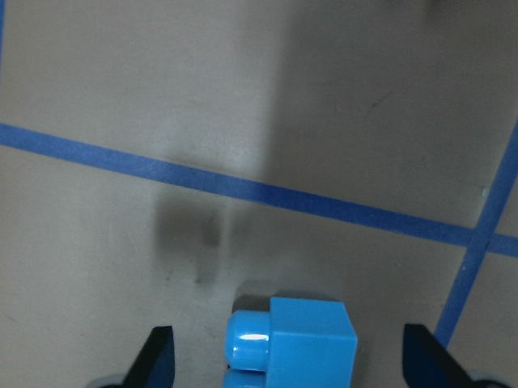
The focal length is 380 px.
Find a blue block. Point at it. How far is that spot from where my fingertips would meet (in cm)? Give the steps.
Where the fingertips would meet: at (290, 329), depth ≈ 16.0 cm
Blue block: at (303, 343), depth ≈ 16.4 cm
Forward = object depth - fingertip depth = 16.4 - 16.0 = 0.4 cm
Right of the fingertips ≈ 0.6 cm
Down from the fingertips ≈ 0.7 cm
Distance = √(forward² + right² + down²) = √(0.4² + 0.6² + 0.7²) = 1.0 cm
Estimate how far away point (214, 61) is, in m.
0.166
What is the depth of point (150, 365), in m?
0.117
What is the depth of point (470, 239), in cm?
18.6
